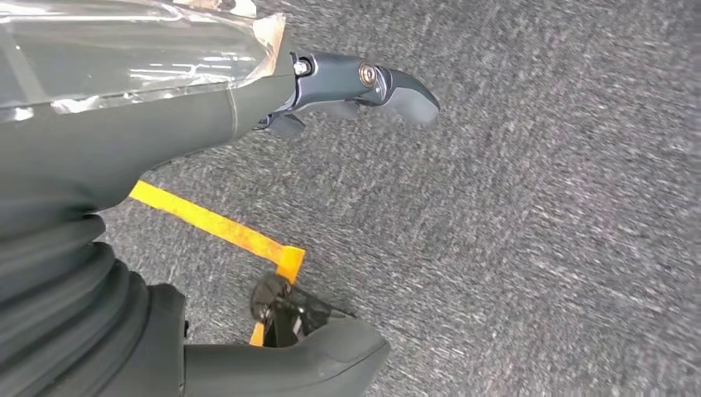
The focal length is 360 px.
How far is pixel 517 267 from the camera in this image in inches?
23.24

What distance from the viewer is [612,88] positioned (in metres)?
0.56

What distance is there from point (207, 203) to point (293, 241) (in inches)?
7.56

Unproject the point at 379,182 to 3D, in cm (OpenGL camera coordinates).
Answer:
(5.2, 3.4, -63.8)

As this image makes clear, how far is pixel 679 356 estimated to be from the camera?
0.54 meters

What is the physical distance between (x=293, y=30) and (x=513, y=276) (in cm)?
58.9

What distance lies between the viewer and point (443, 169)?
614mm

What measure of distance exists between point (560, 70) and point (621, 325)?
1.368 feet

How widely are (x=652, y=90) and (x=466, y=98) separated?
27.6 cm

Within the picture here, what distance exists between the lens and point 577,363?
1.880ft

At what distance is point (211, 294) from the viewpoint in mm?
707

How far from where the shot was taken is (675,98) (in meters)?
0.54

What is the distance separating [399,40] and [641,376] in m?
0.67

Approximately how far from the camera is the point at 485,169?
60.0 cm

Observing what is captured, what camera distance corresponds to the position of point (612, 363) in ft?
1.84

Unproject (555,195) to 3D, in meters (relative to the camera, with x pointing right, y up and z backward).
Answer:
(0.333, 0.009, -0.577)

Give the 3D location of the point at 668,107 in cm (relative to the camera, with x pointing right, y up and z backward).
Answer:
(48.8, 14.4, -54.2)

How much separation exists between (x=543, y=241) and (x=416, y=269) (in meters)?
0.21
